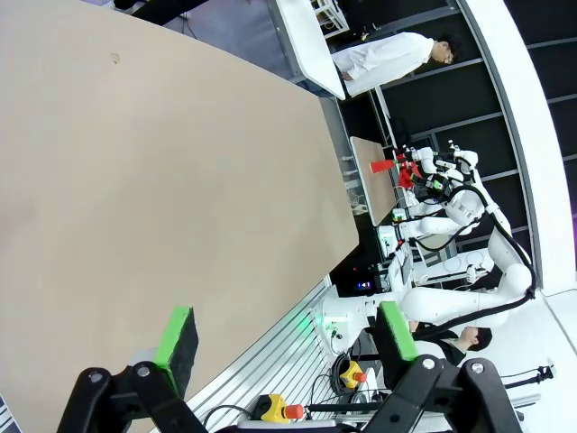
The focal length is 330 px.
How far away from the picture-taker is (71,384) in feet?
0.835

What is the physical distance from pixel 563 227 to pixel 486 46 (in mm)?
2720

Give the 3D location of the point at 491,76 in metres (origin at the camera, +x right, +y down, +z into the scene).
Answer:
(2.758, -1.964, 3.499)

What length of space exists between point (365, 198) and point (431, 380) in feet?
6.532

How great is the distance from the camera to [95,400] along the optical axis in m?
0.077

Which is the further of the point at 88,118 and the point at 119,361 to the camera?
the point at 88,118

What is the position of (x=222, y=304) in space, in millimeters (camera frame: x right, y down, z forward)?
(-102, 129, 496)

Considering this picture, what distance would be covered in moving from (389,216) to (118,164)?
99.51 inches

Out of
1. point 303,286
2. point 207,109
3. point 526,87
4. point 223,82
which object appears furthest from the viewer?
point 526,87

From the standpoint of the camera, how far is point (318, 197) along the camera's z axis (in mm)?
953

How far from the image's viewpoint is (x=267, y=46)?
289.2cm

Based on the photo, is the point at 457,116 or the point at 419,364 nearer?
the point at 419,364

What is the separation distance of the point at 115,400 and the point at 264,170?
2.120ft

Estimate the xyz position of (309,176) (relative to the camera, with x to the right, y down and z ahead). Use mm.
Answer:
(64, -131, 932)

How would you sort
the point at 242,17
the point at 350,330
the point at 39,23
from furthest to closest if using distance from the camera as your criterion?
the point at 242,17, the point at 350,330, the point at 39,23

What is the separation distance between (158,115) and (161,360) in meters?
0.442

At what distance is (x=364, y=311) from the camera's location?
3.410 ft

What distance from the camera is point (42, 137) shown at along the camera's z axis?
28.4 centimetres

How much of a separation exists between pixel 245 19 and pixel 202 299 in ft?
9.671

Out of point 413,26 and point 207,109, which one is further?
point 413,26

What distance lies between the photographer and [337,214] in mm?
1073

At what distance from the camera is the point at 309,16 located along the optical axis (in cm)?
147.1

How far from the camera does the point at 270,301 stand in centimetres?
61.9
